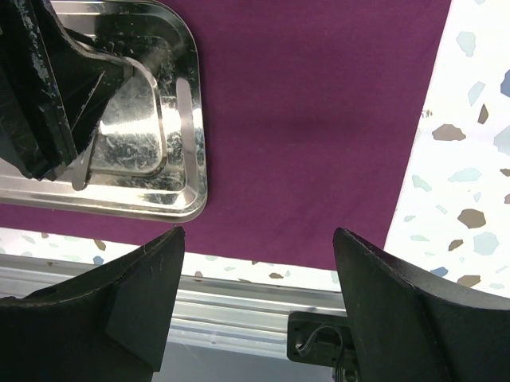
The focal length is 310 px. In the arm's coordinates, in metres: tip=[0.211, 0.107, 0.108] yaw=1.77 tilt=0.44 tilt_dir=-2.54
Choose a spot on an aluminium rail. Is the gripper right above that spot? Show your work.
Aluminium rail: at (239, 307)
Spot straight below the gripper: (283, 161)
Offset right in the image ≈ -0.042 m
Offset up in the image ≈ -0.169 m
Image right, in the arm's axes = (cos(yaw), sin(yaw)) = (cos(1.77), sin(1.77)) = (-0.198, 0.980)
Image up, in the arm's axes = (-sin(yaw), cos(yaw)) = (-0.980, -0.198)
Move = offset right × image right + offset up × image up = -0.042 × (-0.198, 0.980) + (-0.169) × (-0.980, -0.198) = (0.174, -0.008) m
Target = tip + move = (0.211, 0.107) + (0.174, -0.008) = (0.385, 0.099) m
Distance to move = √(0.174² + (-0.008)²) = 0.174 m
Lined up (within 0.02 m)? 0.174 ≥ 0.02, so no
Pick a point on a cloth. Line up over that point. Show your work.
Cloth: at (319, 119)
Spot straight below the gripper: (283, 161)
Offset right in the image ≈ 0.024 m
Offset up in the image ≈ 0.033 m
Image right, in the arm's axes = (cos(yaw), sin(yaw)) = (cos(1.77), sin(1.77)) = (-0.198, 0.980)
Image up, in the arm's axes = (-sin(yaw), cos(yaw)) = (-0.980, -0.198)
Move = offset right × image right + offset up × image up = 0.024 × (-0.198, 0.980) + 0.033 × (-0.980, -0.198) = (-0.037, 0.017) m
Target = tip + move = (0.211, 0.107) + (-0.037, 0.017) = (0.174, 0.124) m
Distance to move = √((-0.037)² + 0.017²) = 0.041 m
Already lined up (within 0.02 m)? 0.041 ≥ 0.02, so no
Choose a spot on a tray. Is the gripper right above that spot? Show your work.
Tray: at (195, 159)
Spot straight below the gripper: (283, 161)
Offset right in the image ≈ -0.068 m
Offset up in the image ≈ -0.002 m
Image right, in the arm's axes = (cos(yaw), sin(yaw)) = (cos(1.77), sin(1.77)) = (-0.198, 0.980)
Image up, in the arm's axes = (-sin(yaw), cos(yaw)) = (-0.980, -0.198)
Move = offset right × image right + offset up × image up = -0.068 × (-0.198, 0.980) + (-0.002) × (-0.980, -0.198) = (0.015, -0.066) m
Target = tip + move = (0.211, 0.107) + (0.015, -0.066) = (0.226, 0.041) m
Distance to move = √(0.015² + (-0.066)²) = 0.068 m
Lined up (within 0.02 m)? 0.068 ≥ 0.02, so no
